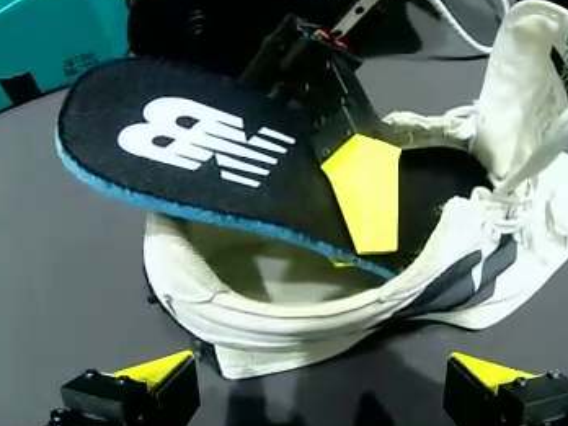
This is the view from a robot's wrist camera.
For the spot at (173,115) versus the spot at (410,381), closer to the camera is the spot at (173,115).
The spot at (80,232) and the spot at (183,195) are 215mm apart.
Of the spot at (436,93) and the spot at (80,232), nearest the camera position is the spot at (80,232).
